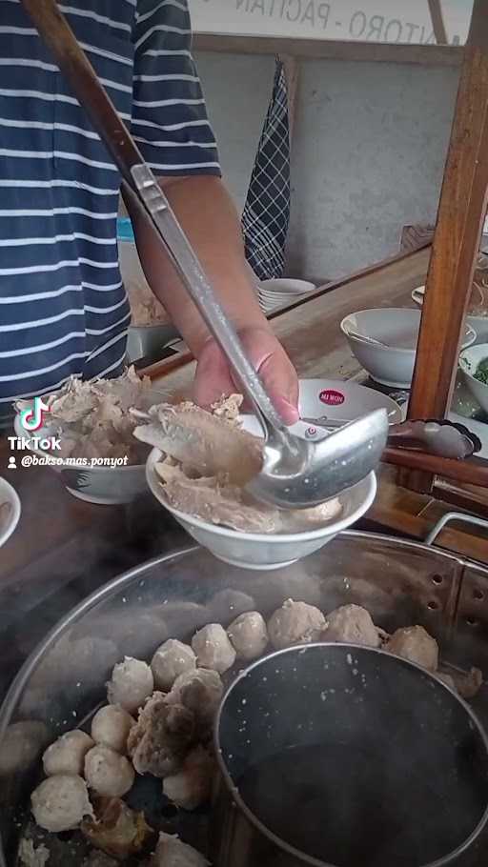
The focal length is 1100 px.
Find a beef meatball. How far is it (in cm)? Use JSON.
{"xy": [61, 802], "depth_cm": 80.0}
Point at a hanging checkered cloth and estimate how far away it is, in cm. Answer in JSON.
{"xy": [269, 189], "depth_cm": 237.3}
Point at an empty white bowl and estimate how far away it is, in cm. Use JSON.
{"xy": [394, 340], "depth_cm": 131.8}
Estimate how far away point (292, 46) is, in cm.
230.9
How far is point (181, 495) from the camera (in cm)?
81.8
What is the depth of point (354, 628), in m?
0.905
